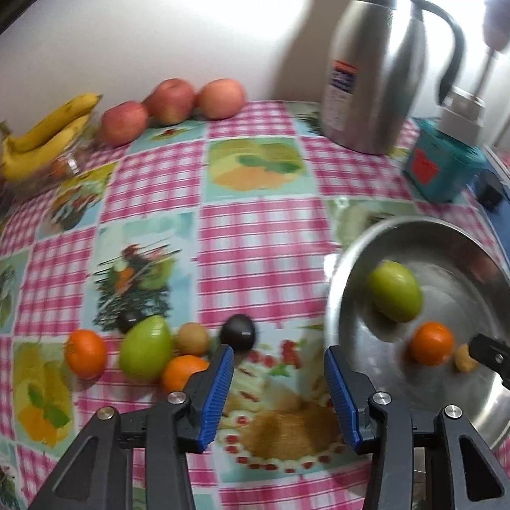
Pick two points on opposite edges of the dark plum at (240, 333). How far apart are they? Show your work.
Real span ≈ 2.6 cm
Endpoints: (224, 322), (254, 344)
Apparent span = √((254 − 224)² + (344 − 322)²) = 37 px
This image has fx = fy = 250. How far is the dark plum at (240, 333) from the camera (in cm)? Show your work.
Distance from the camera = focal length × real span / apparent span = 250 × 2.6 / 37 = 17.6 cm
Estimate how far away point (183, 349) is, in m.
0.160
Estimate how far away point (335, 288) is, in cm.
17.0
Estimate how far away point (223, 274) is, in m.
0.206
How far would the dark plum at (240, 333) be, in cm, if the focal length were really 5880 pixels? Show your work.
Distance from the camera = focal length × real span / apparent span = 5880 × 2.6 / 37 = 413.2 cm
